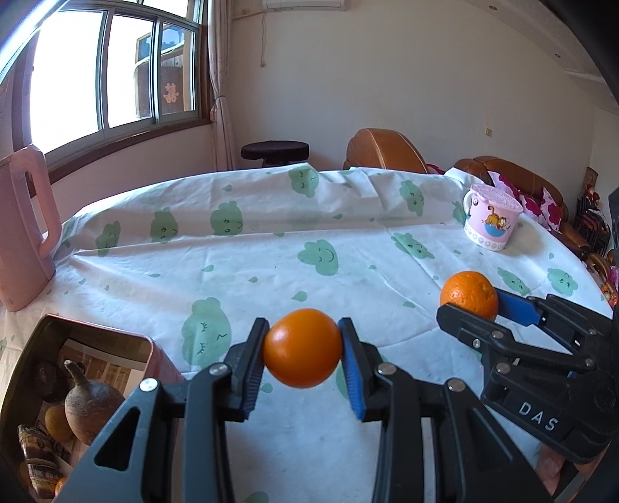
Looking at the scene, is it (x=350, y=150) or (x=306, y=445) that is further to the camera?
(x=350, y=150)

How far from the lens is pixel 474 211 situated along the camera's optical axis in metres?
0.298

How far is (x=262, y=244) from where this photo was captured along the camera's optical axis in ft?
0.914

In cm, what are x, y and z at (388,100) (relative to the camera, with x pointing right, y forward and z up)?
(82.8, 177.8, 159.8)

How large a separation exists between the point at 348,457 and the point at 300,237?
24.1 centimetres

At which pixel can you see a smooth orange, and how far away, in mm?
(303, 347), 93 mm

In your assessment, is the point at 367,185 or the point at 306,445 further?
the point at 367,185

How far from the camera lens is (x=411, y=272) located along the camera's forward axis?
240 mm

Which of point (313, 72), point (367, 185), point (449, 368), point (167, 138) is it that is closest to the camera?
point (449, 368)

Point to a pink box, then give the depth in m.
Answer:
(153, 348), 0.108 m

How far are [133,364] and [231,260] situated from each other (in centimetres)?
14.9

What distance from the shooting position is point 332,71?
1676mm

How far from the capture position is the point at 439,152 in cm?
199.3

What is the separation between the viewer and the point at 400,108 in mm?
1804

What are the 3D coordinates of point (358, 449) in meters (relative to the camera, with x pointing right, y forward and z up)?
(0.033, 0.106, -0.110)

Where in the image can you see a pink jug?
(27, 228)

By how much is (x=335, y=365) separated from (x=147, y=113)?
1.878 metres

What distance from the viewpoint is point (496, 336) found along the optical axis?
0.082 m

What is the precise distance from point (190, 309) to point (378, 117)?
2411 millimetres

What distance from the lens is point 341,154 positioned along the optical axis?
2.178 metres
